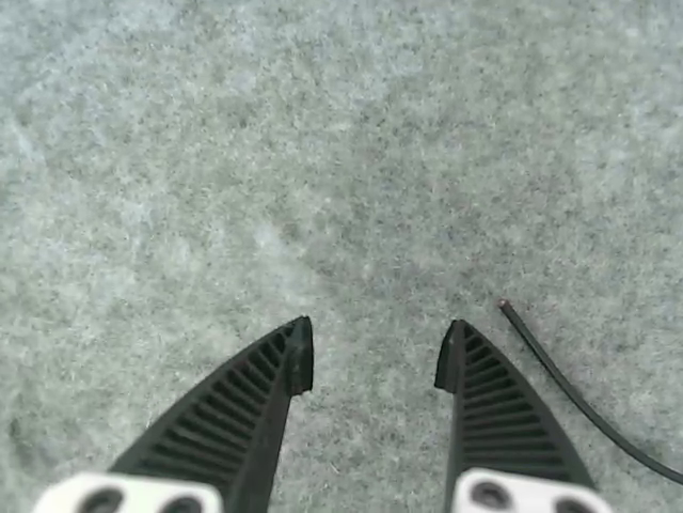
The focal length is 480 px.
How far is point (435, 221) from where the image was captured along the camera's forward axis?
0.170 m

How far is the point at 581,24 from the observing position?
0.172 metres

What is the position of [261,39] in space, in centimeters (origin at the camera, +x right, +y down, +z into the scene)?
(-3.2, -7.7, 17.2)

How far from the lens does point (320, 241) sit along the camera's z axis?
0.557 feet

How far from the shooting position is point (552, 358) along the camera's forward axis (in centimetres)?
17.0

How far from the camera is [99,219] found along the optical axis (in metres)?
0.170

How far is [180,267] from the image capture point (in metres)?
0.169

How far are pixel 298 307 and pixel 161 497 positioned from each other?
0.100 meters

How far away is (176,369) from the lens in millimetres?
169

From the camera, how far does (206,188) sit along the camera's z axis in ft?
0.558

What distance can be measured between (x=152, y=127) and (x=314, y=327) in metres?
0.091

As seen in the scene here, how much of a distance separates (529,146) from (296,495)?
0.147 metres

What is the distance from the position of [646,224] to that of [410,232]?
3.27 inches

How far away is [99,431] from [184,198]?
0.283 ft

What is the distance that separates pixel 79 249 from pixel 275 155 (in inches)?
3.01

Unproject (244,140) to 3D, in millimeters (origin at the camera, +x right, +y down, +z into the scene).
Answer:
(-38, -41, 171)

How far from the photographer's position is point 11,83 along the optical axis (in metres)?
0.172

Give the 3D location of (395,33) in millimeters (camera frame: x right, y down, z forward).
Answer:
(16, -79, 172)
